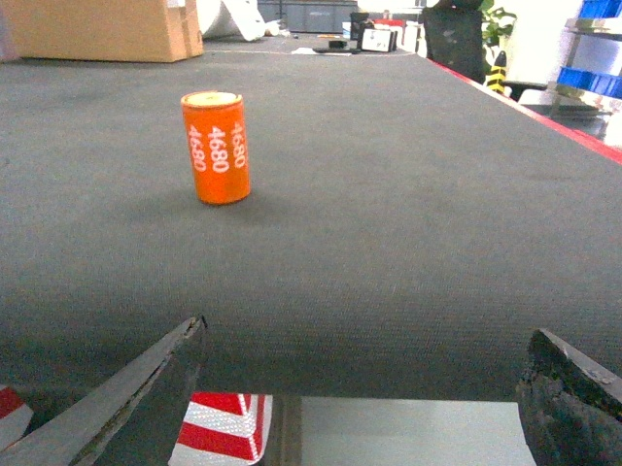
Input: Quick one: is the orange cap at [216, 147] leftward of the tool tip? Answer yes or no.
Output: yes
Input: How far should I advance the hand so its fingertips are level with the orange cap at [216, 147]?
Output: 22.2 cm
